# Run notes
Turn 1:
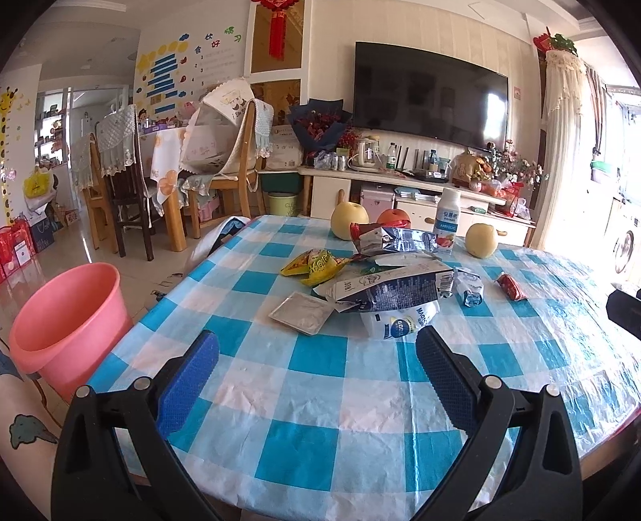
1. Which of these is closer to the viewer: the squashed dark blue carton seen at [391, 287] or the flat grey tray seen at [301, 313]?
The squashed dark blue carton
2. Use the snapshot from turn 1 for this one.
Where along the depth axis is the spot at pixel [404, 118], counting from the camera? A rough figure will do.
~1444 millimetres
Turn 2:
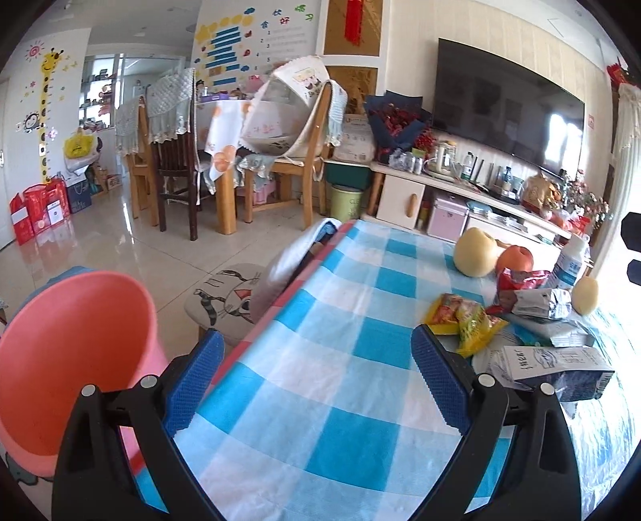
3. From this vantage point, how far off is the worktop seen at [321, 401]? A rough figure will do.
~166 millimetres
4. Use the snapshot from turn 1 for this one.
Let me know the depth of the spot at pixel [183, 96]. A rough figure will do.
~1657 millimetres
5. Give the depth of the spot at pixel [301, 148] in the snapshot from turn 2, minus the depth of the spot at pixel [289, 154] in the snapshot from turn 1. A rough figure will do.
-353 millimetres
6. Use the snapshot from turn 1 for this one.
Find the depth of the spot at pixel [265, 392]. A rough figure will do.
~196 millimetres
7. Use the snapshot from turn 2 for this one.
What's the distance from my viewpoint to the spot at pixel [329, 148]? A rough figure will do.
~1542 millimetres
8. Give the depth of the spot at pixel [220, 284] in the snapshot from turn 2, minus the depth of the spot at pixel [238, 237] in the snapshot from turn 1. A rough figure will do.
95 millimetres
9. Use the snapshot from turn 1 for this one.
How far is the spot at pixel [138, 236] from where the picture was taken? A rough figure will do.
~1631 millimetres
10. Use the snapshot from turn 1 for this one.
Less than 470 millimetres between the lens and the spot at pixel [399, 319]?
Yep
